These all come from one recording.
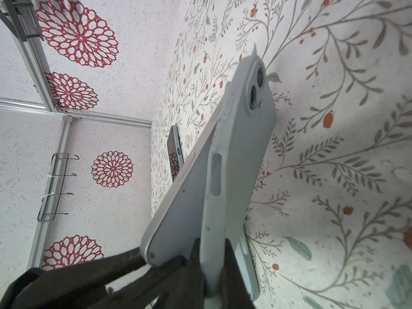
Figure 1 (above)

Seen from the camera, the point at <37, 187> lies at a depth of 27 inches.
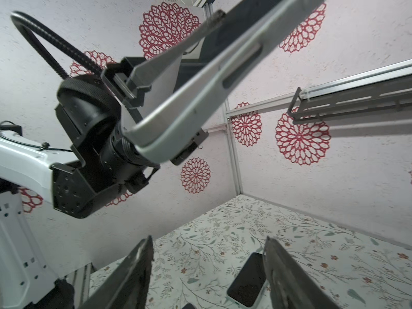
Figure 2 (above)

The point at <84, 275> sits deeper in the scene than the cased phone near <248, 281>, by 7 inches.
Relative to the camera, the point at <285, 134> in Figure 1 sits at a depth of 6 inches.
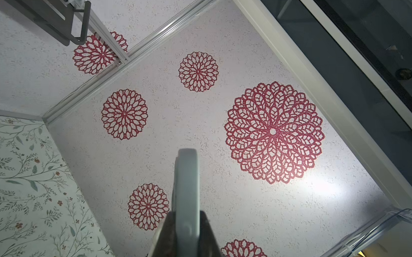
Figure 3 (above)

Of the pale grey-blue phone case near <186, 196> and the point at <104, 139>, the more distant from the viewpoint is the point at <104, 139>.
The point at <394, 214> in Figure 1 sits 4 inches from the camera.
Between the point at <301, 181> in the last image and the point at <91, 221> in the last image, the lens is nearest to the point at <91, 221> in the last image.
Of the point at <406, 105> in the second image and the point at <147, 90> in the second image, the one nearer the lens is the point at <147, 90> in the second image.
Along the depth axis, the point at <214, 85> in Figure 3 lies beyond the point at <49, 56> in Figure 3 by 10 inches.
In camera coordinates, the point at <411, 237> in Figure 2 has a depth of 18 inches.
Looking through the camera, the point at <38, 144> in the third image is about 21 inches away.
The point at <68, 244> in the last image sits 17 inches from the camera.
